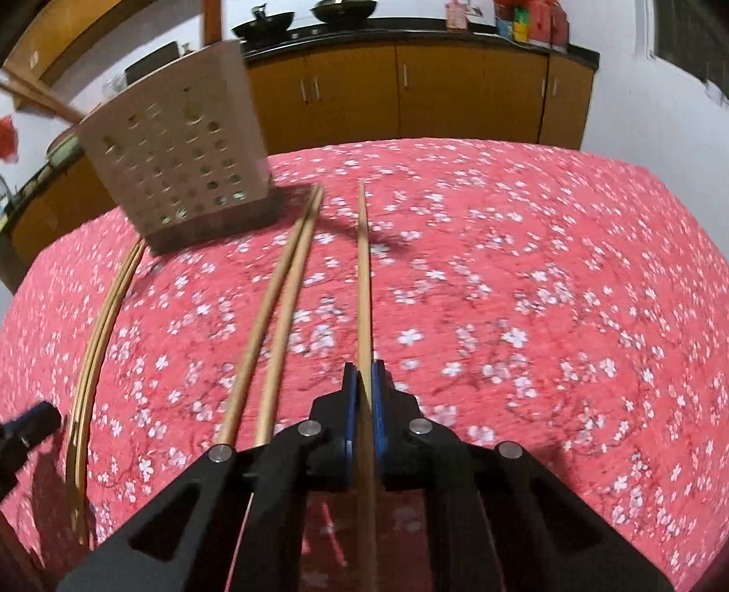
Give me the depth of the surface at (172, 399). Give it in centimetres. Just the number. 12.7
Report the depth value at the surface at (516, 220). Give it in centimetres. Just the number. 19.4
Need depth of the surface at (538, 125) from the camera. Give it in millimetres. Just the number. 1155
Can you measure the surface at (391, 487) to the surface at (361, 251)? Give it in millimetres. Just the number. 143
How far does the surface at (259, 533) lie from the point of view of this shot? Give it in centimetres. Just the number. 3.9
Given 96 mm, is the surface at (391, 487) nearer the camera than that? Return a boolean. True
